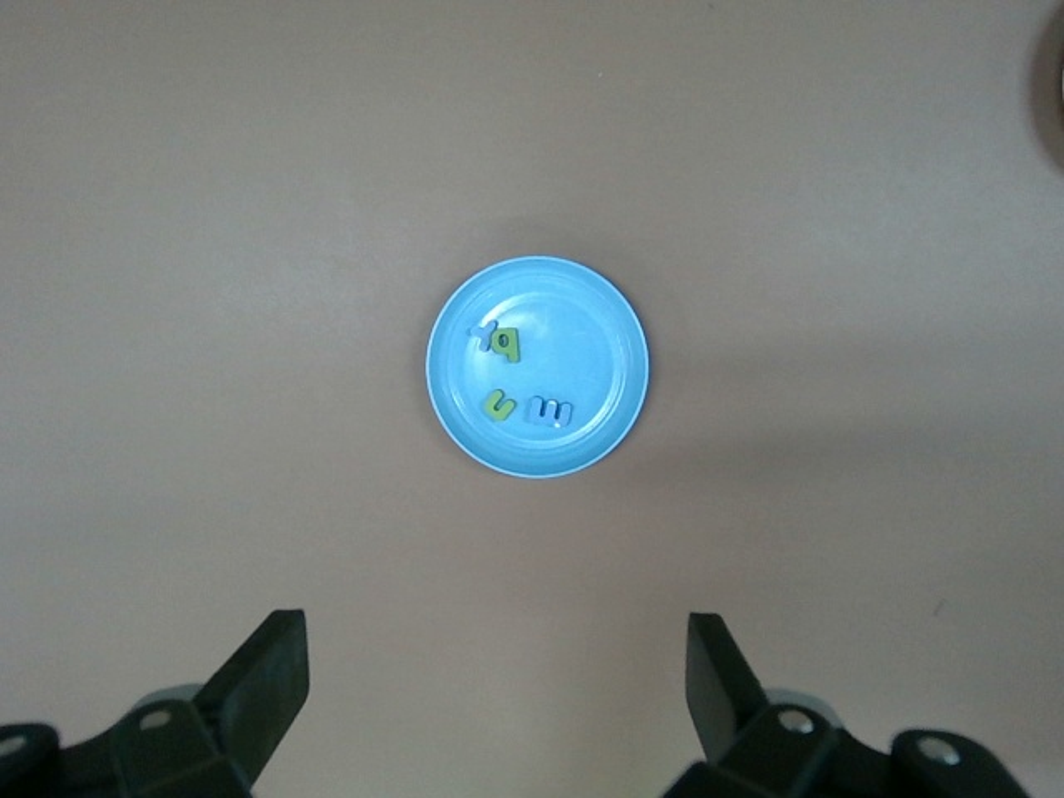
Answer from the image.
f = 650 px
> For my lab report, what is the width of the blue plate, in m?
0.200 m.
